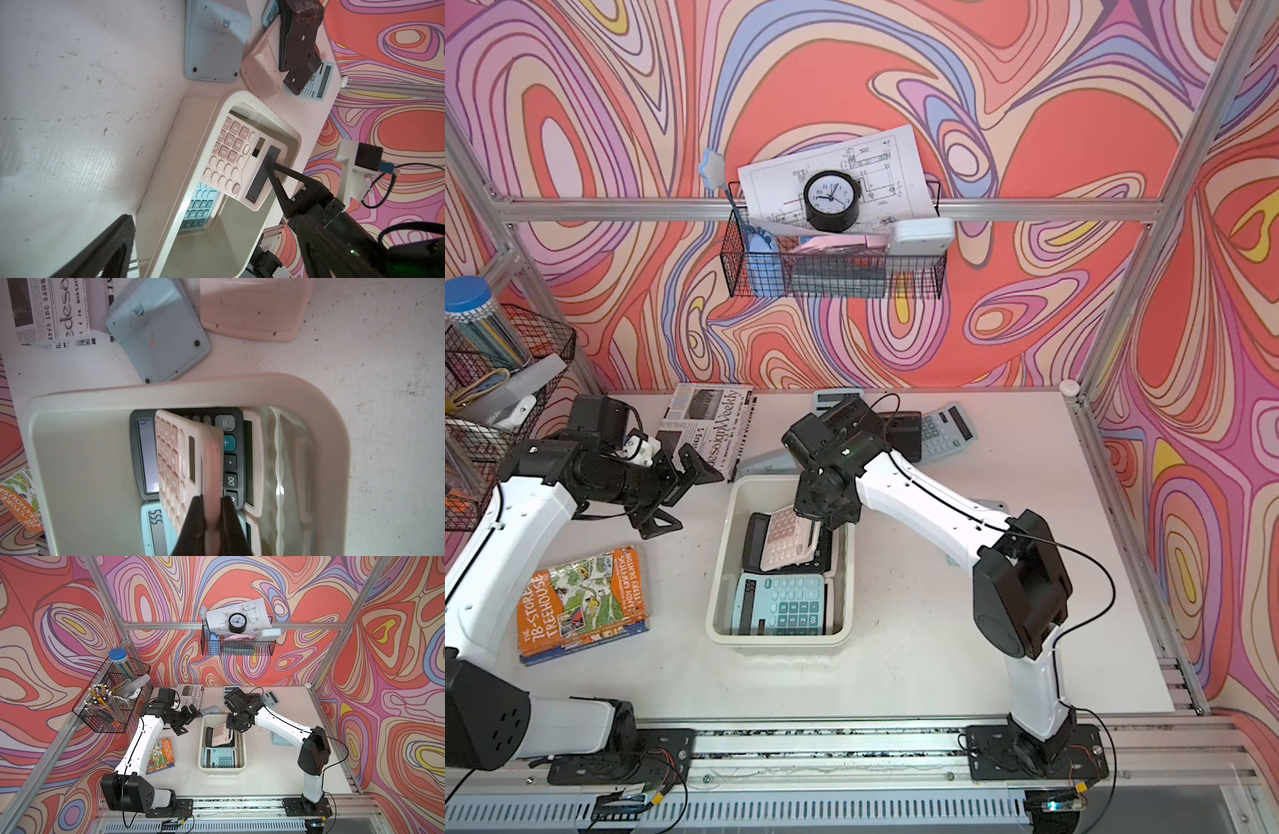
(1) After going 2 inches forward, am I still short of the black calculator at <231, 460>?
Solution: yes
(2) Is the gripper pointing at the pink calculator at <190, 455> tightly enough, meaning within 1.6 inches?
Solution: yes
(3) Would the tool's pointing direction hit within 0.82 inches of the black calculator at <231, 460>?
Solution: no
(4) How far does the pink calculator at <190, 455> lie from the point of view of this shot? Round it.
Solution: 4 inches
